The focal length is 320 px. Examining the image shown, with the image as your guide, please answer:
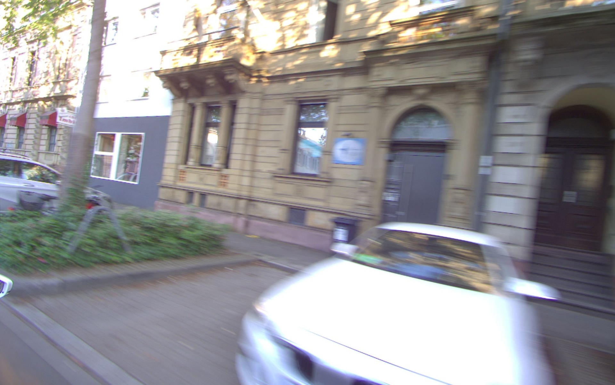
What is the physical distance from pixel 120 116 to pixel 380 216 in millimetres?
13276

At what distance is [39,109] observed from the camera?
19.0 metres

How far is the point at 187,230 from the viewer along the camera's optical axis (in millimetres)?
6559

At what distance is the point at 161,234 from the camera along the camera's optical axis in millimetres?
6503

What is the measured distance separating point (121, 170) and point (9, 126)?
14210mm

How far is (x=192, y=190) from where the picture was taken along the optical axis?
37.4 feet

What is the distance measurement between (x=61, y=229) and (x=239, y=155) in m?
6.31

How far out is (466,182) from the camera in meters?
6.87

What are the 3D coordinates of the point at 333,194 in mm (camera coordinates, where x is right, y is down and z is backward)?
(687, -178, -8888)

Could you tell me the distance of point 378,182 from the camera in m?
8.15

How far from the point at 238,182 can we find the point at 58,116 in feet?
39.2

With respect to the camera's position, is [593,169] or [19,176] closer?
[593,169]

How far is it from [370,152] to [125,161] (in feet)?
41.3

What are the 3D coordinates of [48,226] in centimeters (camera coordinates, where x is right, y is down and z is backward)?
(-373, 34, -453)

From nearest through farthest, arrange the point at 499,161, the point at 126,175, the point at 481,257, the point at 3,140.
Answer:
the point at 481,257
the point at 499,161
the point at 126,175
the point at 3,140

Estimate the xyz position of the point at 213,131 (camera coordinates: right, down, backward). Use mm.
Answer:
(-3752, -2627, -12436)

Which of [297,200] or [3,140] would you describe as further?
[3,140]

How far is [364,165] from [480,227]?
2980 mm

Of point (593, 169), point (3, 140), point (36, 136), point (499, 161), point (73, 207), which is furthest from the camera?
point (3, 140)

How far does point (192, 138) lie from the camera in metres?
11.9

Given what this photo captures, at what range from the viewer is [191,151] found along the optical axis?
1186cm

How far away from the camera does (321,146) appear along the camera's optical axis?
32.2ft

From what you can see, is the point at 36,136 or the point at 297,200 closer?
the point at 297,200
